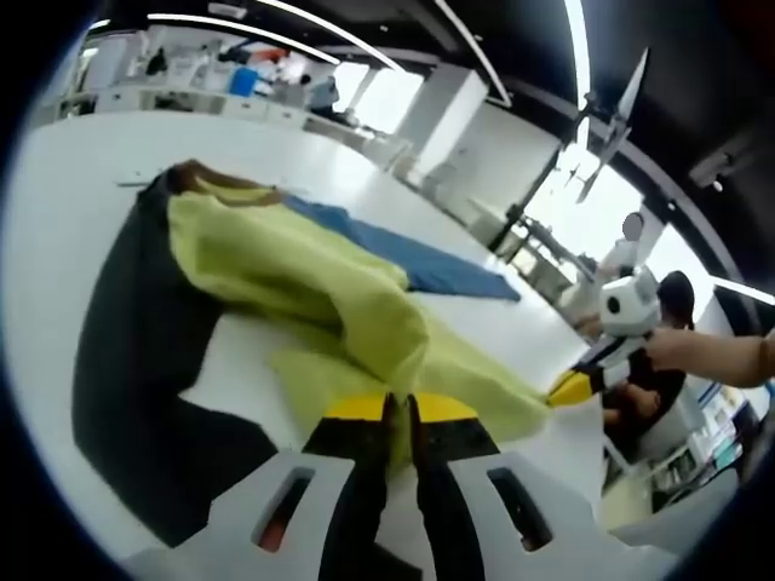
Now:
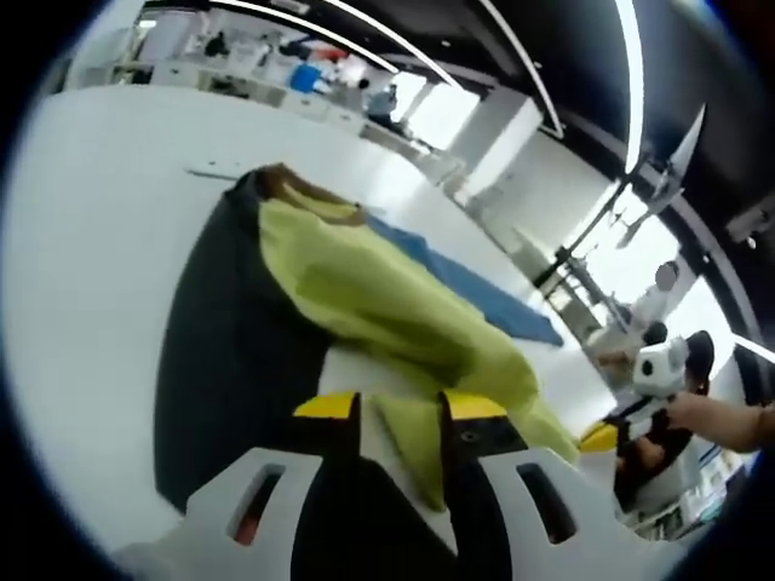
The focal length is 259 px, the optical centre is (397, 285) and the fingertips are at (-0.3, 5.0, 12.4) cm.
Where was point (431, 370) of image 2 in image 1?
[326, 328]
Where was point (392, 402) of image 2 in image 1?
[286, 360]
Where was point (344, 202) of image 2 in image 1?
[259, 186]
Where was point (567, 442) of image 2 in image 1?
[527, 399]
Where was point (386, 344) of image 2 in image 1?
[279, 307]
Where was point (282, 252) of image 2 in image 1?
[187, 238]
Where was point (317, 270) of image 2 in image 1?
[212, 247]
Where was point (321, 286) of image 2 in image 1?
[216, 261]
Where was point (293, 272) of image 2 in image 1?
[194, 254]
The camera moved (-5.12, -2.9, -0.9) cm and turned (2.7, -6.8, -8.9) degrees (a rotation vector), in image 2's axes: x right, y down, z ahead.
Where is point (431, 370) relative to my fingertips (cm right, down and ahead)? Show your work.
Same point in image 1: (326, 328)
Lens distortion: small
Corrected for the turn = (326, 328) rotated by (-2.7, 6.8, 8.9) degrees = (351, 330)
Disparity in x = 351 - 431 = -80 px
Pixels from centre = 351 - 397 = -46 px
Depth = (focal length * move right - pixels from centre * move ahead) / disparity = (259 * (-5.12) - (-46) * (-0.9)) / (-80) = (-1326.08 - 41.4) / (-80) = -1367.48 / (-80) = 17.1 cm
Right of the camera ≈ 2.3 cm
Down from the camera ≈ 6.0 cm
Offset = (right, down, depth) - fingertips = (2.3, 6.0, 17.1) - (-0.3, 5.0, 12.4) = (2.6, 1.0, 4.7) cm
Would closing now pinch that exact spot? no
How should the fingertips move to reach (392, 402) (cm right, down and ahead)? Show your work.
Same point in image 1: (286, 360)
Lens distortion: too large to triangulate
Estimated depth ≈ 14.0 cm
Right of the camera ≈ -0.3 cm
Down from the camera ≈ 6.9 cm
Offset = (right, down, depth) - fingertips = (-0.3, 6.9, 14.0) - (-0.3, 5.0, 12.4) = (0.0, 1.9, 1.6) cm
Would closing now pinch that exact spot? no
